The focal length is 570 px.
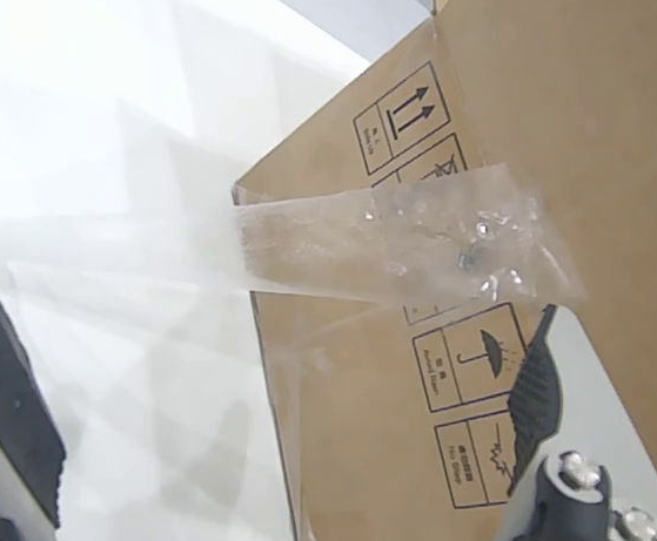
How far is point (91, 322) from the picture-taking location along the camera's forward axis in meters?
0.256

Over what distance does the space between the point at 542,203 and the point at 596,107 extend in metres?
0.032

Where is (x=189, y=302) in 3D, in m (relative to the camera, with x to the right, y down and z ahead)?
(-0.075, 0.017, 0.300)

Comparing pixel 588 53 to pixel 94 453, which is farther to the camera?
pixel 94 453

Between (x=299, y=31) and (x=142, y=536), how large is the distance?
0.424m

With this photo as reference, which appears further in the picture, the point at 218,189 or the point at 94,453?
the point at 218,189

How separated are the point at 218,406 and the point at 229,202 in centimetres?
13.2

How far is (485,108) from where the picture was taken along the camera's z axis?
21.6 cm

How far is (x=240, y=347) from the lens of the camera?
311mm

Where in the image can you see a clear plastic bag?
[397,239]

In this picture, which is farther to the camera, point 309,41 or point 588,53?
point 309,41

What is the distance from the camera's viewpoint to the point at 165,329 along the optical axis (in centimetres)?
28.3

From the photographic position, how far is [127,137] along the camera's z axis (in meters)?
0.317

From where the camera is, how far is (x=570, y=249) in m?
0.181

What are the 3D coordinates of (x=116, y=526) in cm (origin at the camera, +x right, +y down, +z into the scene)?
(-8.9, 11.0, 22.6)

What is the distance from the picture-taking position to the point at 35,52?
29.4 cm

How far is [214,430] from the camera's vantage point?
0.918ft
